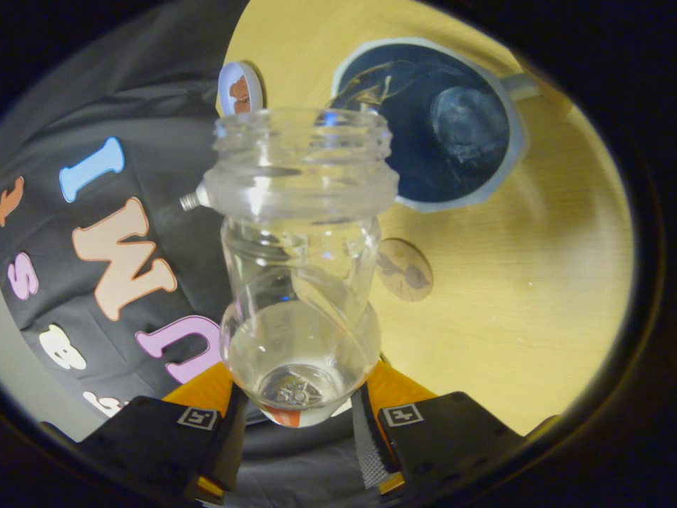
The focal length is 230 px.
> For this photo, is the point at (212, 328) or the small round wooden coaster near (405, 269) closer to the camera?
The small round wooden coaster near (405, 269).
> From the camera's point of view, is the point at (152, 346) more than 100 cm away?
No.
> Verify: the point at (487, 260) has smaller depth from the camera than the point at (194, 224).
Yes.
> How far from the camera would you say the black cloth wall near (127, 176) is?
45.7 cm.
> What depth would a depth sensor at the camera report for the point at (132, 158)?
45.5 cm.
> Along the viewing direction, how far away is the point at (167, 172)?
52.6 cm.
